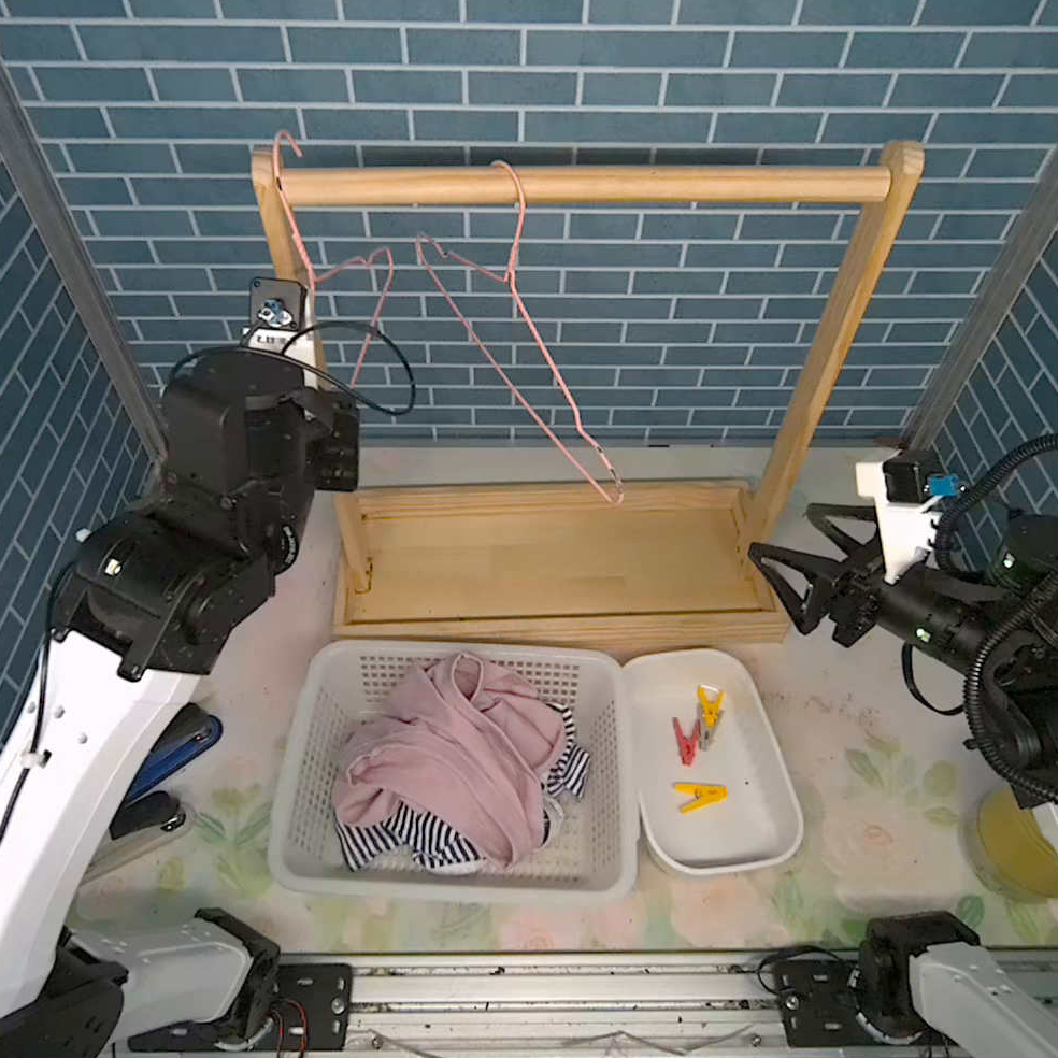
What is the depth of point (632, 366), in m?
1.156
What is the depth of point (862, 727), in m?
0.948
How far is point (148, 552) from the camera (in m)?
0.404
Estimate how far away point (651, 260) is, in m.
1.028
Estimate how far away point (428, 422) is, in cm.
124.1
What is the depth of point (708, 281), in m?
1.055
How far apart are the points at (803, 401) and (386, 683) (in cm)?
55.8
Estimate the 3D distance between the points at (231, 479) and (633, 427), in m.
0.925
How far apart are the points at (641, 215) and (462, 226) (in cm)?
22.2
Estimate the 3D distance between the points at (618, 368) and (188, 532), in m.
0.833
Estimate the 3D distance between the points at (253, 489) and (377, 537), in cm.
70.1
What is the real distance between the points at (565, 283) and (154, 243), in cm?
53.0
